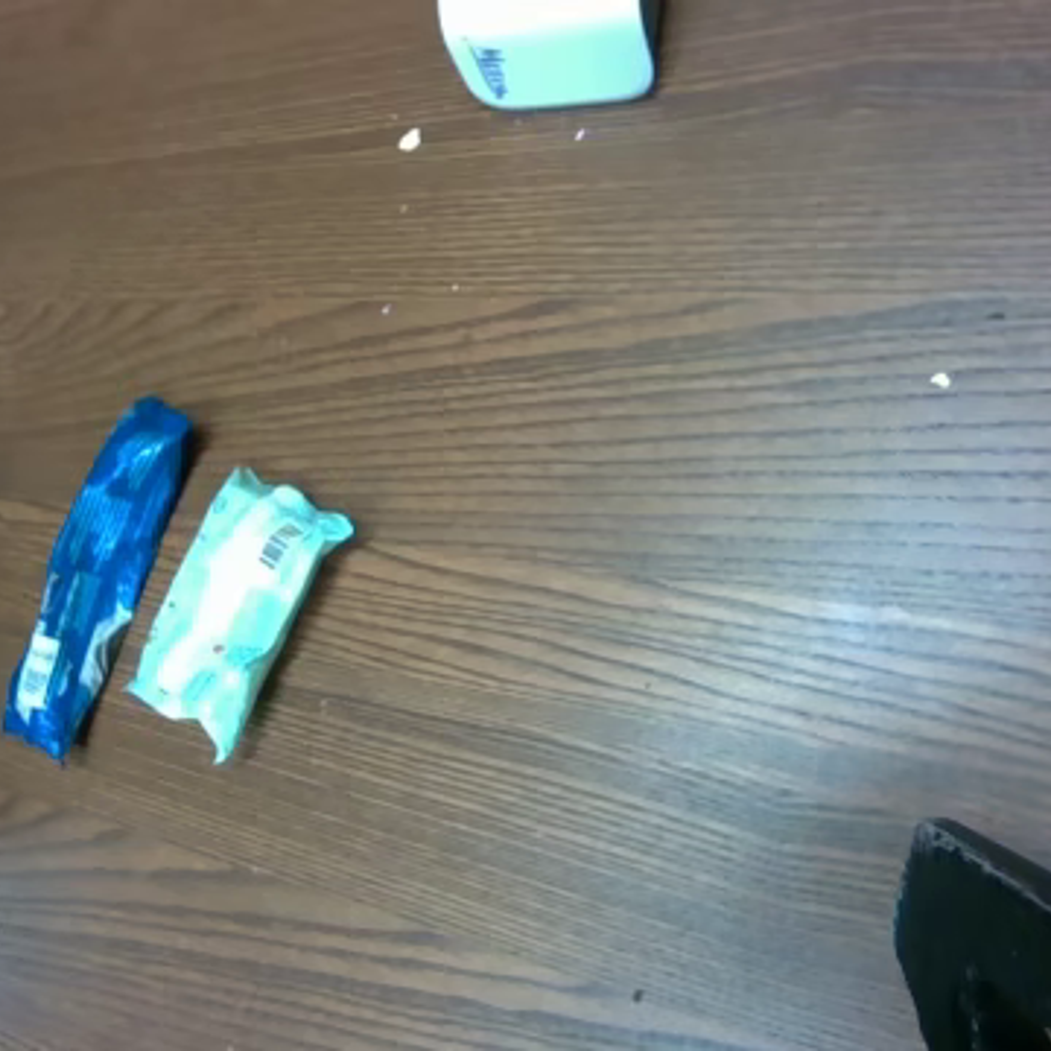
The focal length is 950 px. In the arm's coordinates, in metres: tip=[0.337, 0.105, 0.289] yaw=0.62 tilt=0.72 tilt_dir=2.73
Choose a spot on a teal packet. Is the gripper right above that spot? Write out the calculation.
Teal packet: pixel (272, 535)
Spot straight below the gripper: (759, 733)
Gap right in the picture ≈ -0.208 m
Gap up in the picture ≈ 0.086 m
Picture right, in the arm's axes = (cos(yaw), sin(yaw)) = (cos(0.62), sin(0.62)) = (0.814, 0.581)
Picture up, in the arm's axes = (-sin(yaw), cos(yaw)) = (-0.581, 0.814)
Move = gap right · picture right + gap up · picture up = -0.208 · (0.814, 0.581) + 0.086 · (-0.581, 0.814) = (-0.219, -0.051) m
New position = tip + move = (0.337, 0.105) + (-0.219, -0.051) = (0.118, 0.054) m
Length of the move = √((-0.219)² + (-0.051)²) = 0.225 m
Lined up (within 0.02 m)? 0.225 ≥ 0.02, so no
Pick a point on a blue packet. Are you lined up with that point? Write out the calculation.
Blue packet: pixel (103, 553)
Spot straight below the gripper: (759, 733)
Gap right in the picture ≈ -0.319 m
Gap up in the picture ≈ 0.085 m
Picture right, in the arm's axes = (cos(yaw), sin(yaw)) = (cos(0.62), sin(0.62)) = (0.814, 0.581)
Picture up, in the arm's axes = (-sin(yaw), cos(yaw)) = (-0.581, 0.814)
Move = gap right · picture right + gap up · picture up = -0.319 · (0.814, 0.581) + 0.085 · (-0.581, 0.814) = (-0.309, -0.116) m
New position = tip + move = (0.337, 0.105) + (-0.309, -0.116) = (0.028, -0.011) m
Length of the move = √((-0.309)² + (-0.116)²) = 0.330 m
Lined up (within 0.02 m)? 0.330 ≥ 0.02, so no
